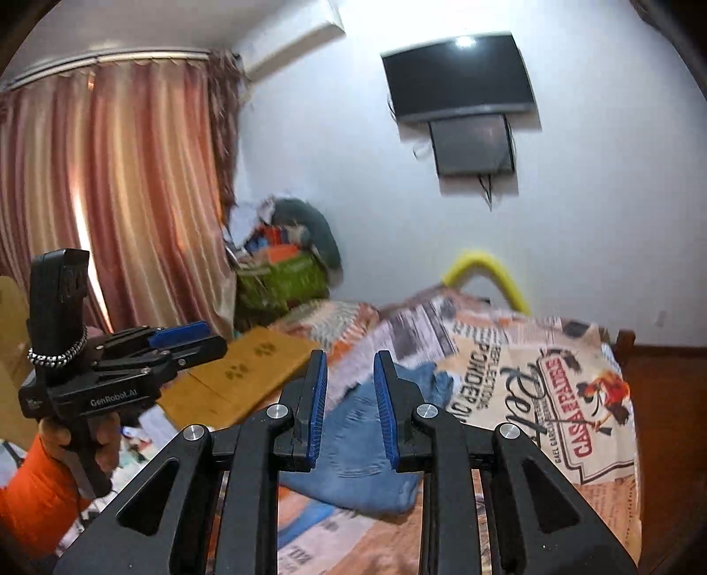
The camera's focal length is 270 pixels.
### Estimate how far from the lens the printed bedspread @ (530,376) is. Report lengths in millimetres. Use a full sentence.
From the viewpoint of this photo, the printed bedspread @ (530,376) is 455 millimetres away.

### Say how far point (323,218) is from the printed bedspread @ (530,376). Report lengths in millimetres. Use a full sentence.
The vector from point (323,218) to the printed bedspread @ (530,376) has a length of 1436 millimetres.

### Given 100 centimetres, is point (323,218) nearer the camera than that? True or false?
false

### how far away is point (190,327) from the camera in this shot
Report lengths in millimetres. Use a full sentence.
The distance from the camera to point (190,327) is 212 millimetres.

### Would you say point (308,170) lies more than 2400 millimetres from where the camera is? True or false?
false

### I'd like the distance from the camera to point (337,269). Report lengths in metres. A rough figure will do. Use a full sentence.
Point (337,269) lies at roughly 1.81 metres from the camera.

